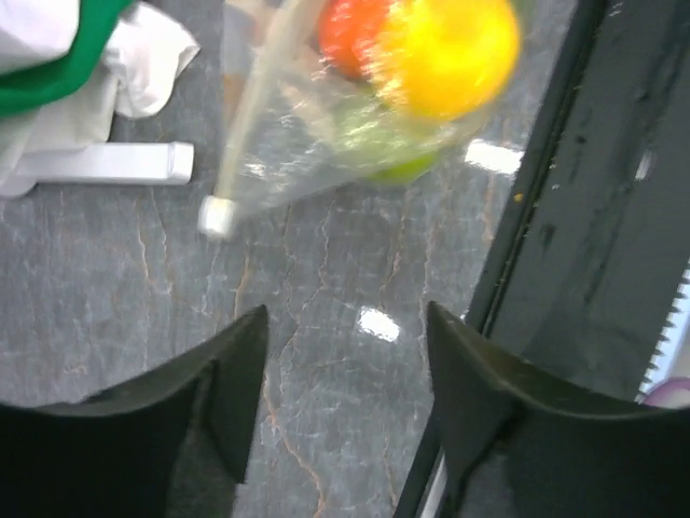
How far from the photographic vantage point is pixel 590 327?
0.31 m

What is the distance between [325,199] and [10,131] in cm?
21.5

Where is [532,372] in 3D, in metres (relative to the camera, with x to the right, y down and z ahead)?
(0.040, 0.025, 0.094)

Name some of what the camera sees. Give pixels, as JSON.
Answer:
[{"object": "bag", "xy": [356, 120]}]

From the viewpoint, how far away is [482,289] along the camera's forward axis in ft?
1.07

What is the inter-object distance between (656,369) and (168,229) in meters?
0.40

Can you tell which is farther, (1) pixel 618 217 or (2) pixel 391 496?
(2) pixel 391 496

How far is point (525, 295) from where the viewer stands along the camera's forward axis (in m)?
0.32

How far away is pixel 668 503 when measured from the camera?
38 millimetres

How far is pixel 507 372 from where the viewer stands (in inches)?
3.59

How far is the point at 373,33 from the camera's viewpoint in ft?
0.67

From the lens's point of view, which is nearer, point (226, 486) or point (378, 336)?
point (226, 486)

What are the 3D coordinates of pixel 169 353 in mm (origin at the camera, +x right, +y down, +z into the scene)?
(-158, 81, 366)

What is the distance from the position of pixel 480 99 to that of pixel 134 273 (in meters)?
0.31

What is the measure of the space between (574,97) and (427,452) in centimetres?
29.6

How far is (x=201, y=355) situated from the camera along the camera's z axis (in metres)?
0.10

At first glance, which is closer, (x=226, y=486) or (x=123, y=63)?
(x=226, y=486)

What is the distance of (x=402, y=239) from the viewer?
33.3cm
